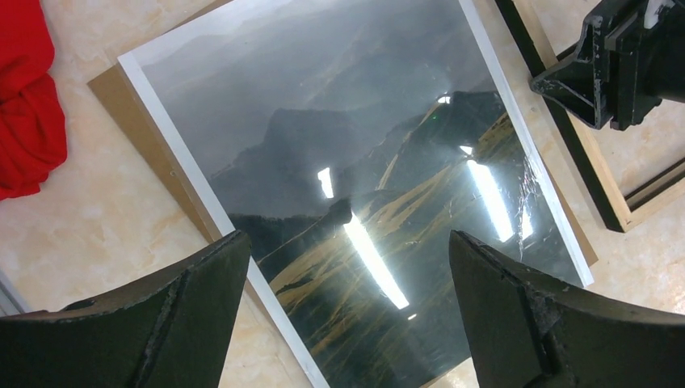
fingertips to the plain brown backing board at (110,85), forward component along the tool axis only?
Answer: approx. 172 millimeters
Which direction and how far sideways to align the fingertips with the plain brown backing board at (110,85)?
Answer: 198 millimeters to the left
